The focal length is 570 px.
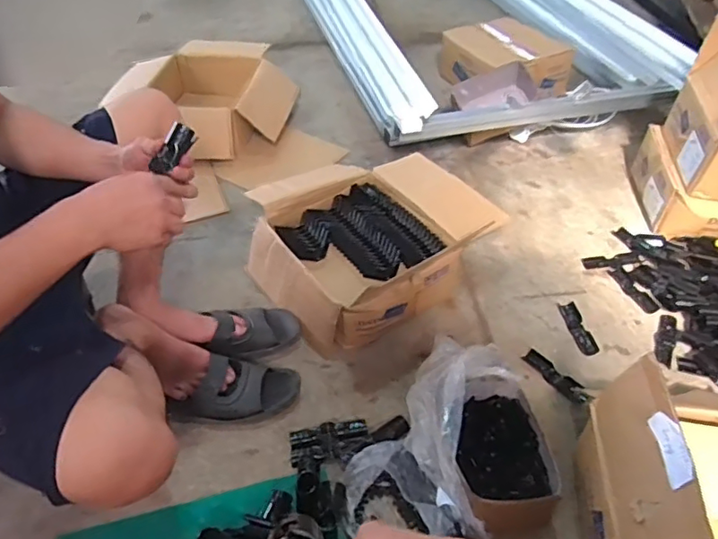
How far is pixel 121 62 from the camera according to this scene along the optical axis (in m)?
2.080

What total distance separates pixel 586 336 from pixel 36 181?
3.294 feet

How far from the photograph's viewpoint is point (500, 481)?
86.2 centimetres

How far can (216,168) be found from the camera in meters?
1.491

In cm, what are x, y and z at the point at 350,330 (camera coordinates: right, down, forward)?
(-1.7, 11.4, 106.1)

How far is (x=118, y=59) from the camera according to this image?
6.804 feet

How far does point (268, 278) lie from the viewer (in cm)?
115.0

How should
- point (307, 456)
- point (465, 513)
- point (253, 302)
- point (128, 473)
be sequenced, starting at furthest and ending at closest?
point (253, 302), point (307, 456), point (465, 513), point (128, 473)

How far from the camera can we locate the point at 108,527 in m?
0.833

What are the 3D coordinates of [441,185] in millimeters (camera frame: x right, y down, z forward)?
(177, -181, 1236)

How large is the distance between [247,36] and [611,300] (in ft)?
5.371

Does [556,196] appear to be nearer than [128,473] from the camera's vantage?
No

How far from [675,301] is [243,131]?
1071mm

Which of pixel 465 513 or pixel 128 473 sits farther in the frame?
pixel 465 513

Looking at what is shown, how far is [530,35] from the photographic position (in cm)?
185.0

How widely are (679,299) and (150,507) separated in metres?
1.021

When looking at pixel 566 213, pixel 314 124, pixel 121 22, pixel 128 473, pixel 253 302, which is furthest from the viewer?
pixel 121 22

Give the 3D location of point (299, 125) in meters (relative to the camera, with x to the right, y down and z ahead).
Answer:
(-0.172, -0.417, 1.657)

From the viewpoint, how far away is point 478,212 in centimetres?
119.3

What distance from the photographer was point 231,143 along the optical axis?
1490 mm

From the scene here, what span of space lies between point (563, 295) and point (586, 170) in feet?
1.612

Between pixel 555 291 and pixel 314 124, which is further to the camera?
pixel 314 124

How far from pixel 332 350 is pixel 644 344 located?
58.5 cm
